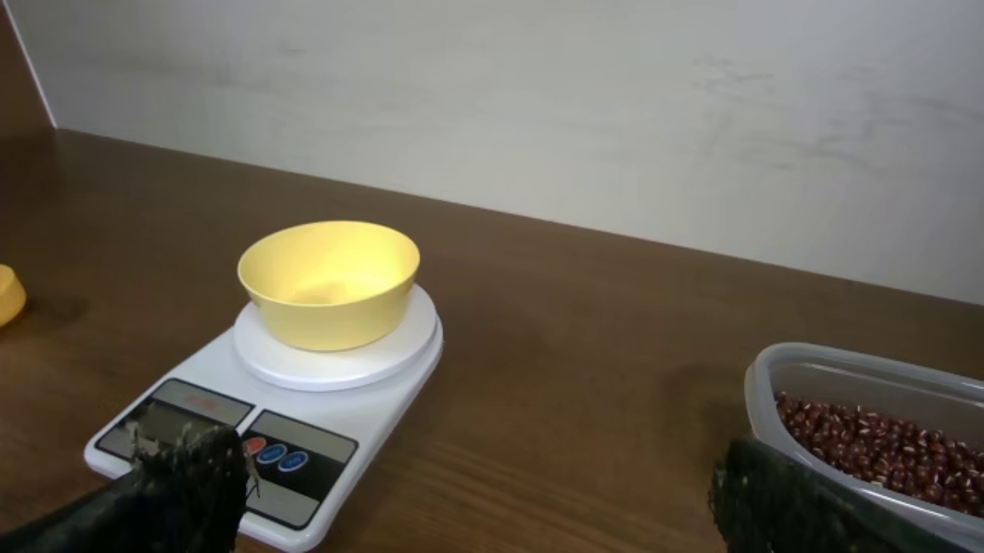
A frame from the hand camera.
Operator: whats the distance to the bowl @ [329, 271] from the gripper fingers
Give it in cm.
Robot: 32.6 centimetres.
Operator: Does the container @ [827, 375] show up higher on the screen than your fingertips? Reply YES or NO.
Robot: YES.
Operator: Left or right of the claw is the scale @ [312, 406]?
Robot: Left.
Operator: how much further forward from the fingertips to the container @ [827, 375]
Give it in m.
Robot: 0.176 metres.
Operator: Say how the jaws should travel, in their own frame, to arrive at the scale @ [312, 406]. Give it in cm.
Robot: Left 10.8 centimetres, down 12.9 centimetres, forward 17.2 centimetres.
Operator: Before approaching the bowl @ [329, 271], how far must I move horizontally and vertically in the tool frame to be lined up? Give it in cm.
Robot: Left 12.7 centimetres, down 8.9 centimetres.
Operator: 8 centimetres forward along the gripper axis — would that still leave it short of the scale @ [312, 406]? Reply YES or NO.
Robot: YES.
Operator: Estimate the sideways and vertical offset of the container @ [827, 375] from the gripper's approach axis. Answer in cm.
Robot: Right 20.4 centimetres, down 10.8 centimetres.
